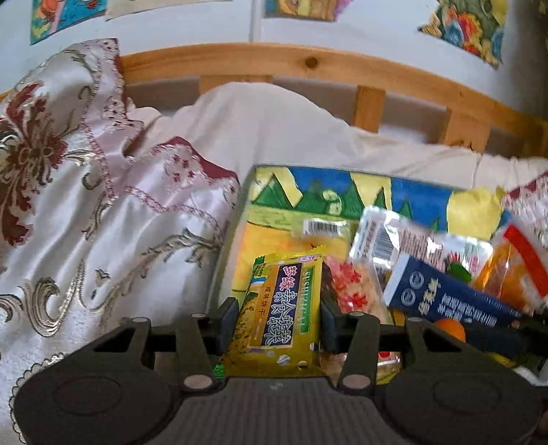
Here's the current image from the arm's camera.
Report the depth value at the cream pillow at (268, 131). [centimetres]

33.6 centimetres

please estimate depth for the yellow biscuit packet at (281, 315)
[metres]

0.143 metres

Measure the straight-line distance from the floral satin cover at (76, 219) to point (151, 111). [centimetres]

19.3 centimetres

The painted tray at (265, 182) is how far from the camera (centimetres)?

32.0 centimetres

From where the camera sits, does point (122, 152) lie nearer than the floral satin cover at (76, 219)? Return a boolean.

false

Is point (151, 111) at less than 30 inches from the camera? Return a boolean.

true

